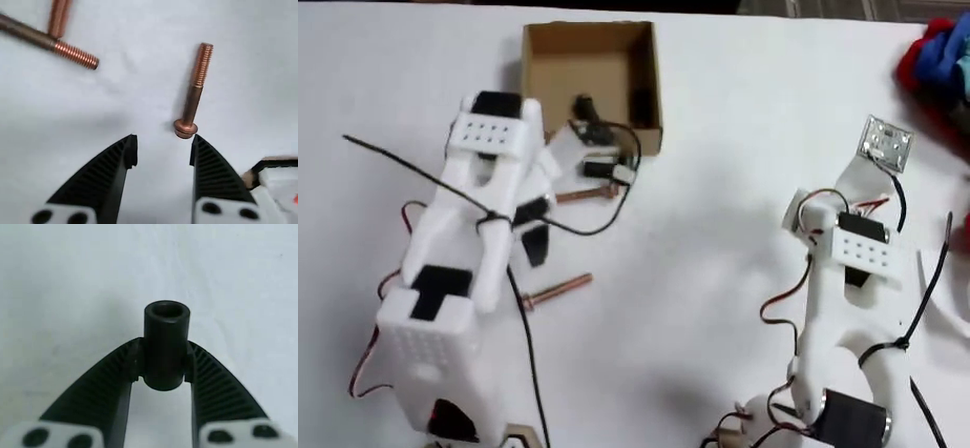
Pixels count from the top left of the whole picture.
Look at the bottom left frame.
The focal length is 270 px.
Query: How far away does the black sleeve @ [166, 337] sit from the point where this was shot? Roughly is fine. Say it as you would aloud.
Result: Twelve centimetres
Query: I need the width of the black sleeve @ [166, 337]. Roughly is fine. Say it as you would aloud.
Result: Two centimetres
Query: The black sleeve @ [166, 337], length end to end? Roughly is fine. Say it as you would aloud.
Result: Four centimetres
